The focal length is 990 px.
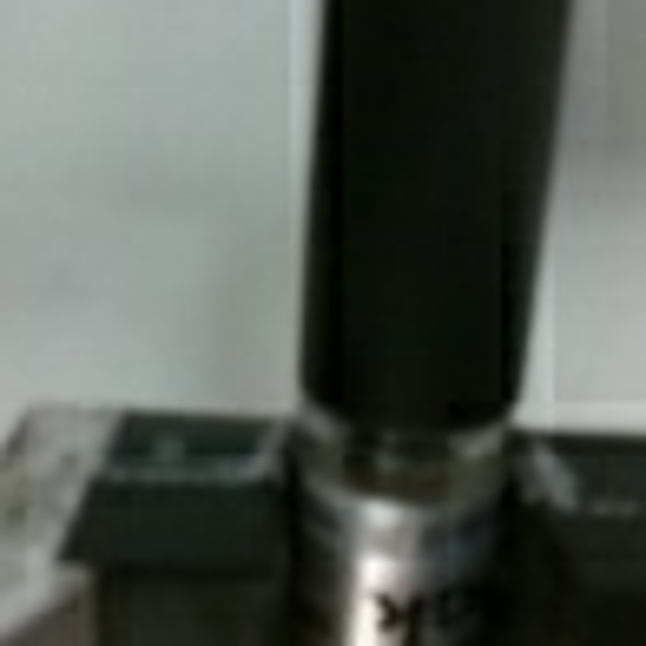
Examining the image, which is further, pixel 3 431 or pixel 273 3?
pixel 3 431

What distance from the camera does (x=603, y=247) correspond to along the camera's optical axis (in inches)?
3.70

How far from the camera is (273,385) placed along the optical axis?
4.07 inches

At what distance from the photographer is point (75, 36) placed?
8.9 cm

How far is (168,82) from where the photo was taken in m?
0.09

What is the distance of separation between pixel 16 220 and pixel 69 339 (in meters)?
0.01

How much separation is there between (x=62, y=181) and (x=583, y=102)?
0.158ft

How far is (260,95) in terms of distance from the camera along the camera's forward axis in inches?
3.55

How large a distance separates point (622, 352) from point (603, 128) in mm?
23

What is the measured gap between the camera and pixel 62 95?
9.2 cm

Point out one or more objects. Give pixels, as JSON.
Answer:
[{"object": "pen", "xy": [418, 260]}]

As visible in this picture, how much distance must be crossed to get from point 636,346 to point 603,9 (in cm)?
3.3

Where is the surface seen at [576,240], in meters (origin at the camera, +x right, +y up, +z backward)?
(0.024, 0.008, -0.094)

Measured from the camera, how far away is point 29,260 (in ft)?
0.33

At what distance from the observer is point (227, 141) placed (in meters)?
0.09

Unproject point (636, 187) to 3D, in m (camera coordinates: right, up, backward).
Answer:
(0.029, 0.012, -0.091)
